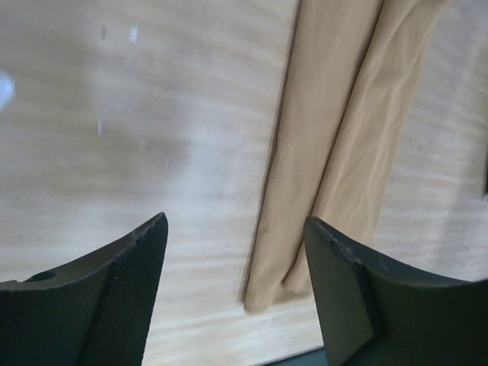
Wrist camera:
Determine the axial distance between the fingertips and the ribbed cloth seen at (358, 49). Around 16.0 cm forward.
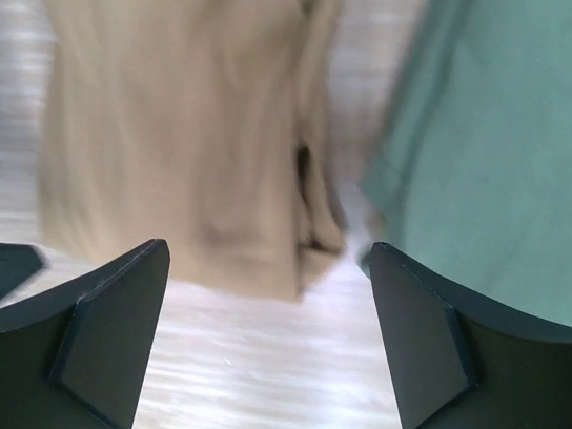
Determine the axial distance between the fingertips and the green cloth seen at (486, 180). Around 3.3 cm forward.
